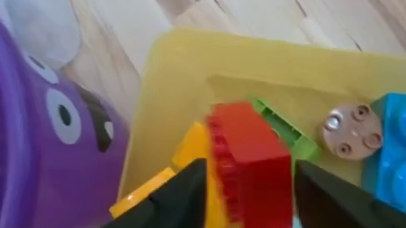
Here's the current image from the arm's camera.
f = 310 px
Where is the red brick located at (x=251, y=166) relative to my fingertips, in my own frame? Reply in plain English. Travel 0.003 m to the left, 0.011 m up and 0.016 m back.
